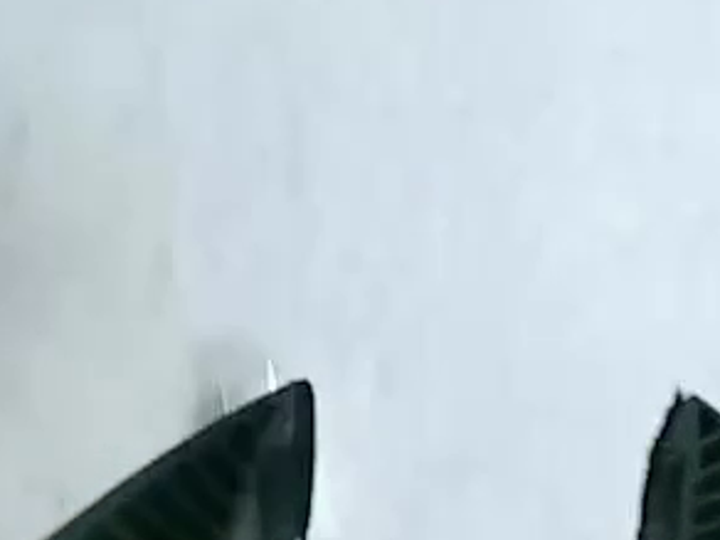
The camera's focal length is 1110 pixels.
(1) What is the depth value of pixel (117, 464)?
[1] 0.11 m
[2] 0.27 m
[3] 0.17 m
Solution: [2] 0.27 m
(2) What is the depth value of pixel (385, 472)?
[1] 0.28 m
[2] 0.14 m
[3] 0.03 m
[4] 0.07 m
Solution: [1] 0.28 m
(3) What is the depth value of pixel (477, 484)?
[1] 0.63 m
[2] 0.42 m
[3] 0.19 m
[4] 0.28 m
Solution: [4] 0.28 m
(4) What is the depth value of pixel (77, 151)?
[1] 0.16 m
[2] 0.29 m
Solution: [2] 0.29 m
(5) What is the depth value of pixel (200, 373)?
[1] 0.28 m
[2] 0.15 m
Solution: [1] 0.28 m
(6) What is the depth value of pixel (642, 272)?
[1] 0.21 m
[2] 0.31 m
[3] 0.47 m
[4] 0.14 m
Solution: [2] 0.31 m
(7) How far does pixel (659, 356) sit from pixel (200, 373)?
[1] 0.12 m
[2] 0.17 m
Solution: [1] 0.12 m
(8) Give me the depth of pixel (659, 356).
[1] 0.08 m
[2] 0.20 m
[3] 0.30 m
[4] 0.13 m
Solution: [3] 0.30 m
